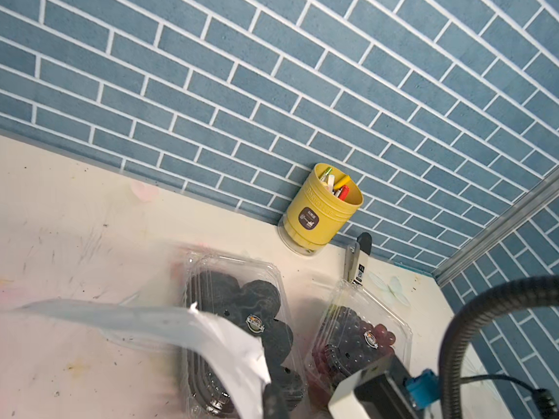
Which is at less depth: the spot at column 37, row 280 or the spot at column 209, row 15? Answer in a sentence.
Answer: Out of the spot at column 37, row 280 and the spot at column 209, row 15, closest to the camera is the spot at column 37, row 280.
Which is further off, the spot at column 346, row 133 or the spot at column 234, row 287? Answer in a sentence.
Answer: Between the spot at column 234, row 287 and the spot at column 346, row 133, the one that lies farther from the camera is the spot at column 346, row 133.
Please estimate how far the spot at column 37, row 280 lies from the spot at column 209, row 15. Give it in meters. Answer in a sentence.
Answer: The distance separating the spot at column 37, row 280 and the spot at column 209, row 15 is roughly 0.413 m.
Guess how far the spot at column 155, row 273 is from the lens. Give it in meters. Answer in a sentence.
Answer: The distance from the camera to the spot at column 155, row 273 comes out to 0.486 m.
